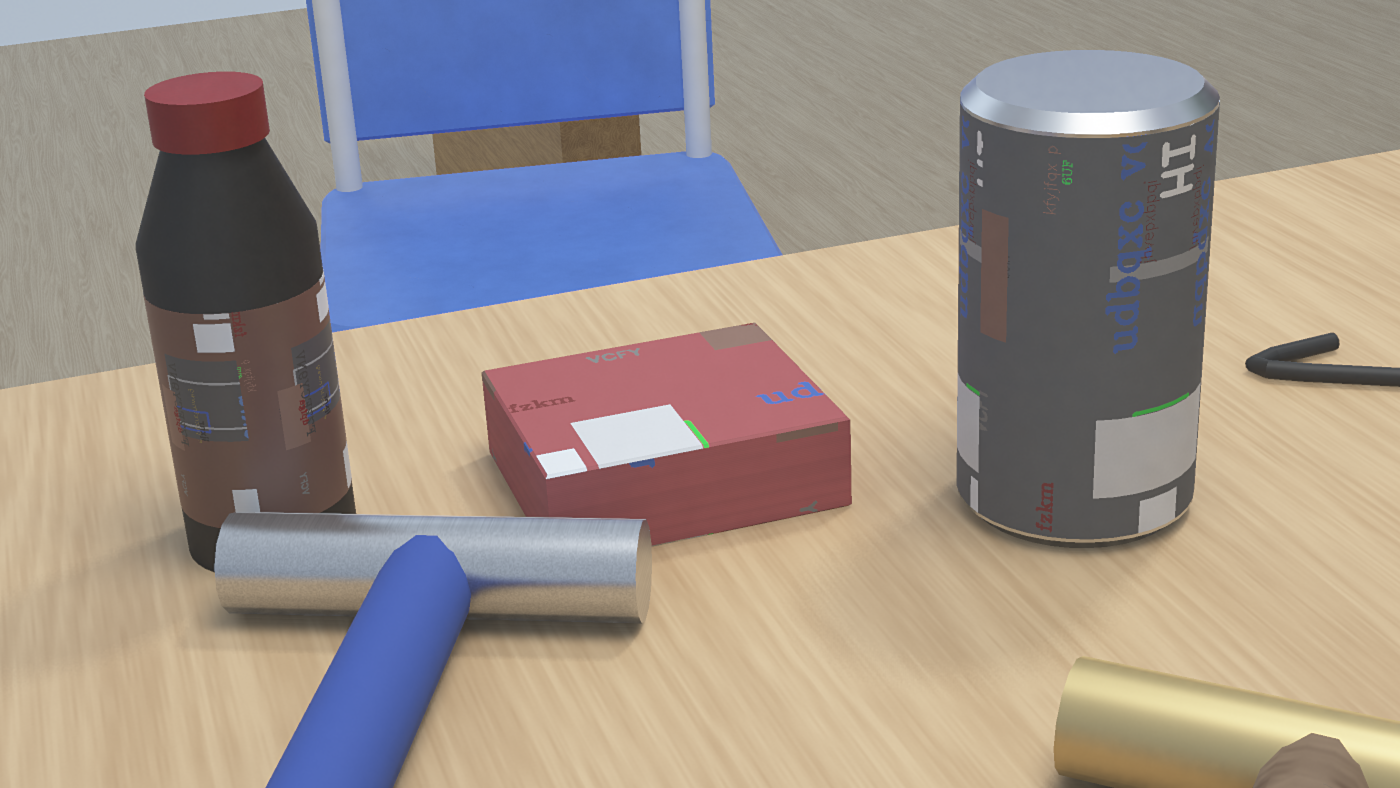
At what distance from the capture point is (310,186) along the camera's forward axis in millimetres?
3582

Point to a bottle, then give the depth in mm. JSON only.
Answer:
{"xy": [237, 314], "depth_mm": 512}

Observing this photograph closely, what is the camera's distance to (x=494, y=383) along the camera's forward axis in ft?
1.918

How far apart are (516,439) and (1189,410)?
0.185 metres

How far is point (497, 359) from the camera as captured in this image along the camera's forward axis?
0.671 metres

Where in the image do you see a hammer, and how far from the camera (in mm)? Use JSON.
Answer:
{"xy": [414, 610], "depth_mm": 477}

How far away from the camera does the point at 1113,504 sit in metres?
0.527

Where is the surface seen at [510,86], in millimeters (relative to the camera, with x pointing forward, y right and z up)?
(2108, -201, 327)

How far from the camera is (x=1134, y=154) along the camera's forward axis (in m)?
0.486

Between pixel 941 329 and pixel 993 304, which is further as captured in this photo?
pixel 941 329

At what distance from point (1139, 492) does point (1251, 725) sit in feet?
0.390

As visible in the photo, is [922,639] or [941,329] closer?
[922,639]

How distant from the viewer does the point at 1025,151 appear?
0.493 m

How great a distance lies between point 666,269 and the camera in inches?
73.43

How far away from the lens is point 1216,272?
711mm

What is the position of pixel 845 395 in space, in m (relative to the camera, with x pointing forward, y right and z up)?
(0.632, 0.046, 0.000)

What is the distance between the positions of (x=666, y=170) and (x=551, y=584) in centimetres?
165.3

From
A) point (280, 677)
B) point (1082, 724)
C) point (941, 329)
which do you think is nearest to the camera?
point (1082, 724)

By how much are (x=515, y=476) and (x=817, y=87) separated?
11.485 feet
